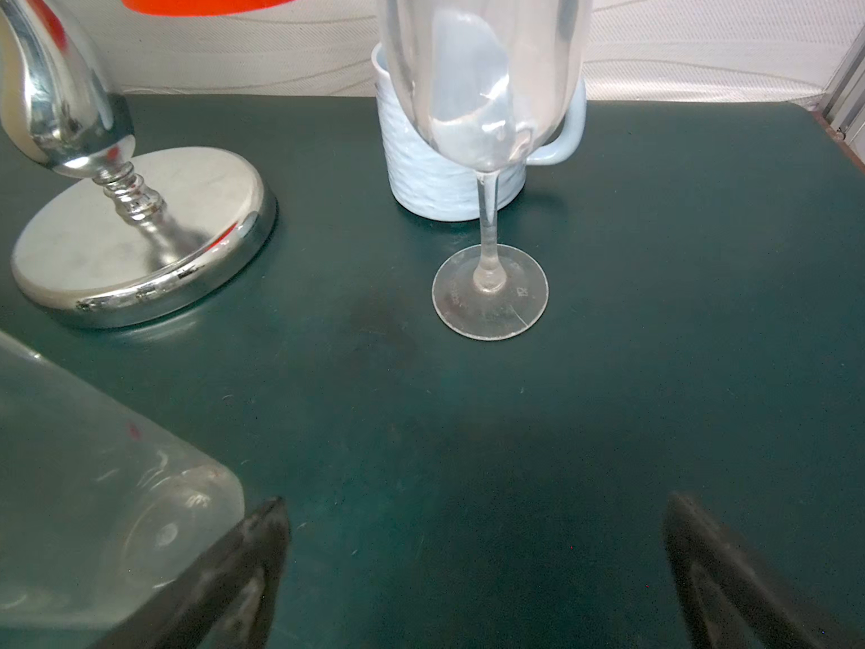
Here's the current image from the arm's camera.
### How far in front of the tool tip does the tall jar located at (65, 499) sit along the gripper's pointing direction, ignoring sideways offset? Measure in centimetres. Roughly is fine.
5

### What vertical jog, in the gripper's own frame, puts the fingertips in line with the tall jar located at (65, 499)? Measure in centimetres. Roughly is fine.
down 6

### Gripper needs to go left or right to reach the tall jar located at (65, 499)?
left

